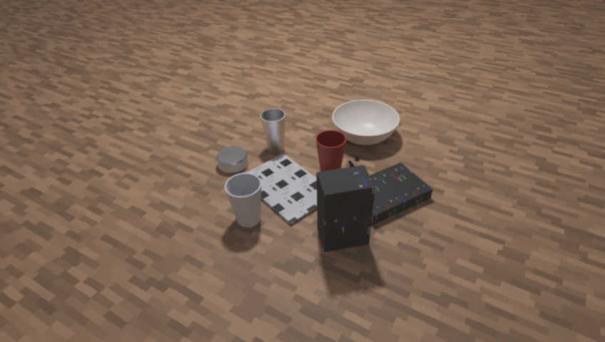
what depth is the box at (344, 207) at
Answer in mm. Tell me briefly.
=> I'd say 822 mm.
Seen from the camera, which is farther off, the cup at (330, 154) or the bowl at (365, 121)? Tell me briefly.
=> The bowl, it's more distant.
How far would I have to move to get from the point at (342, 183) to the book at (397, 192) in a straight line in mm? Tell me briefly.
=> About 239 mm, straight-line.
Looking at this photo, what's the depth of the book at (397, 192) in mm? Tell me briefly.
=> The depth is 997 mm.
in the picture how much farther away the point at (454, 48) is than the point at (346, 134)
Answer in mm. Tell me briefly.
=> Close to 545 mm.
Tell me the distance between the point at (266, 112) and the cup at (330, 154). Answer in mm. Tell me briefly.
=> My estimate is 243 mm.
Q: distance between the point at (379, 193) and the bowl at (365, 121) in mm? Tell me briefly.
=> It's about 346 mm.
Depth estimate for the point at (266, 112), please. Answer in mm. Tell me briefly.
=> Approximately 1151 mm.
